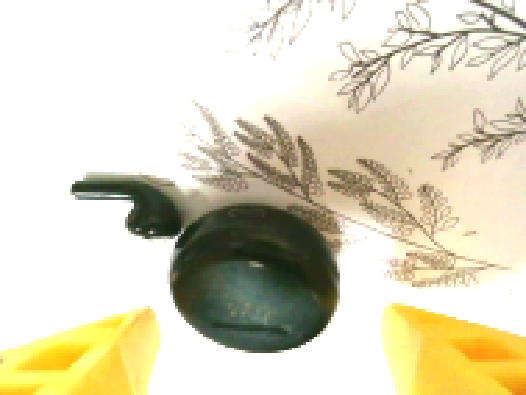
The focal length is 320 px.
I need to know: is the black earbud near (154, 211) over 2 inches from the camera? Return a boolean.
True
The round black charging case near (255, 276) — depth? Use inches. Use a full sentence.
From where the picture was taken, the round black charging case near (255, 276) is about 3.1 inches away.
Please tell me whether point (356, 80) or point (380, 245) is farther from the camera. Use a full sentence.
Of point (356, 80) and point (380, 245), the more distant from the viewpoint is point (380, 245).
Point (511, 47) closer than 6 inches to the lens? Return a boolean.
True
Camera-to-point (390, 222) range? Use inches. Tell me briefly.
The distance between the lens and point (390, 222) is 3.5 inches.
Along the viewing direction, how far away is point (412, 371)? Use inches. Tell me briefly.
The scene depth at point (412, 371) is 3.0 inches.
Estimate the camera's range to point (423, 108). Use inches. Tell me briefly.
Looking through the camera, point (423, 108) is about 2.8 inches away.
